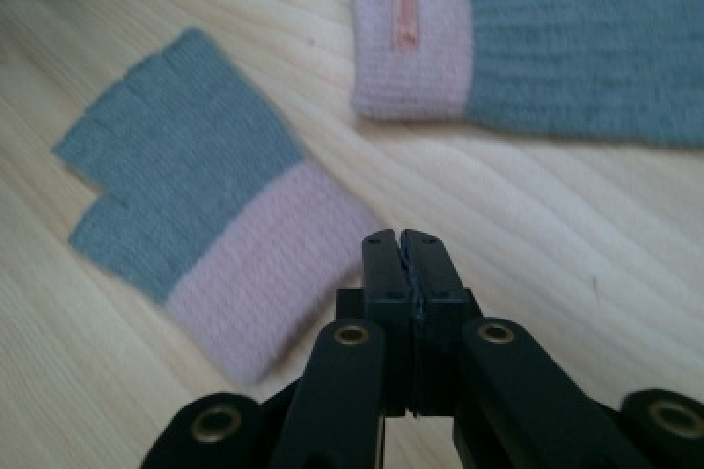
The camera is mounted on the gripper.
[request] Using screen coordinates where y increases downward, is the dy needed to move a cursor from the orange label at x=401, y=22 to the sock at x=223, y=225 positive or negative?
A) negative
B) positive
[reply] B) positive
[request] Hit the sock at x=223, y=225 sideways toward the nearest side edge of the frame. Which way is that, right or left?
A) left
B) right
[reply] A) left
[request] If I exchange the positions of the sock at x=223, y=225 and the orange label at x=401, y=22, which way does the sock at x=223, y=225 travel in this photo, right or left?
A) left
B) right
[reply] B) right
